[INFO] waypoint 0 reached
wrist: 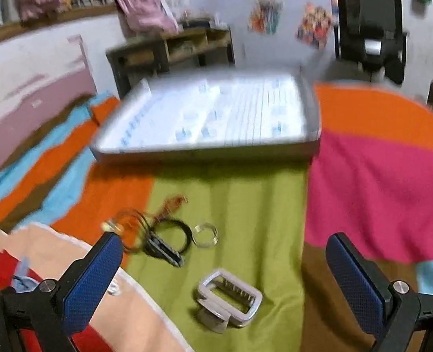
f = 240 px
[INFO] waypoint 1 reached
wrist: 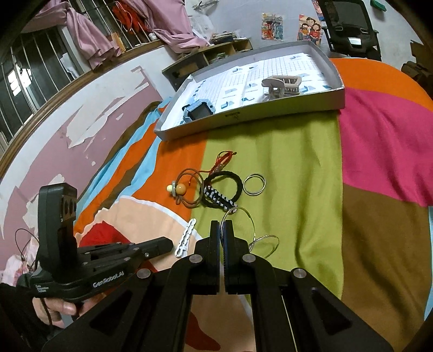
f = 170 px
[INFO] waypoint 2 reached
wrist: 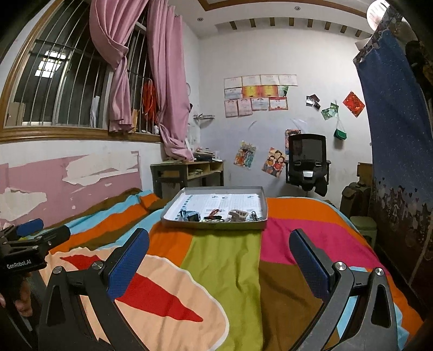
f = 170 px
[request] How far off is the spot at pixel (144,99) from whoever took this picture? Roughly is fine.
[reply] 1428 millimeters or so.
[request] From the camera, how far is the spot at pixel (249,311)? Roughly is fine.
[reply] Maybe 245 millimeters.
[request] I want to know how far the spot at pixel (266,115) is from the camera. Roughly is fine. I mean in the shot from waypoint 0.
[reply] Approximately 363 millimeters.
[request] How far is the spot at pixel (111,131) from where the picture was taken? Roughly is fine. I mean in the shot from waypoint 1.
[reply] That's 839 millimeters.
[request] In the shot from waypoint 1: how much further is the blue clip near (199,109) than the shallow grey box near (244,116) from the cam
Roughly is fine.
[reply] About 36 millimeters further away.
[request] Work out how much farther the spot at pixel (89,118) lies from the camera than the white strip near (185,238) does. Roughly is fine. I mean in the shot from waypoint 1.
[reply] Just about 508 millimeters.
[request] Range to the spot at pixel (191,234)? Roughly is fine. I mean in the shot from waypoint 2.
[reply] The camera is 499 millimeters from the spot at pixel (191,234).
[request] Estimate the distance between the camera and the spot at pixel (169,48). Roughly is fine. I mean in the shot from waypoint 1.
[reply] Somewhere near 1060 millimeters.
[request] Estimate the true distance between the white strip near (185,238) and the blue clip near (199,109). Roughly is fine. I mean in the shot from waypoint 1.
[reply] ~203 millimeters
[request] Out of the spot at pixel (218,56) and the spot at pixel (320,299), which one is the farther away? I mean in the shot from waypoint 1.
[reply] It would be the spot at pixel (218,56).
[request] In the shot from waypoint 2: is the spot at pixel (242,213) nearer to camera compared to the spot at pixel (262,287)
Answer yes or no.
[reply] no
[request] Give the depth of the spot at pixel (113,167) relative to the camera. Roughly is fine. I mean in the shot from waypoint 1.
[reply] Maybe 730 millimeters.
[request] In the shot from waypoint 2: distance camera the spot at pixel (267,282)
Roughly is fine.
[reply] Roughly 323 millimeters from the viewpoint.
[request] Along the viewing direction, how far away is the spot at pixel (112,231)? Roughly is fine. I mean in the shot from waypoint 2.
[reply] Close to 699 millimeters.
